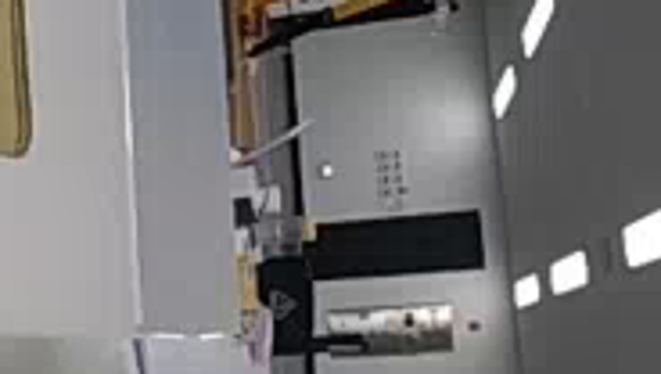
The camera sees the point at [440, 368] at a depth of 8.70 m.
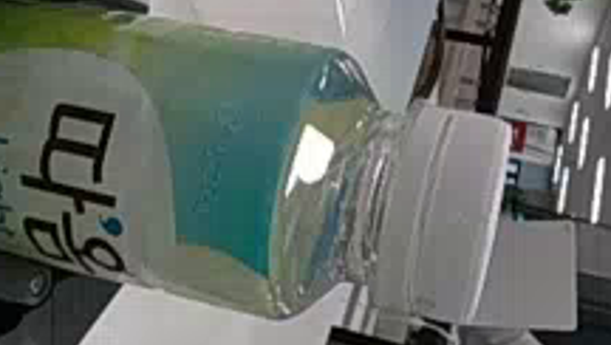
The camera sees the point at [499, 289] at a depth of 1.28 m.
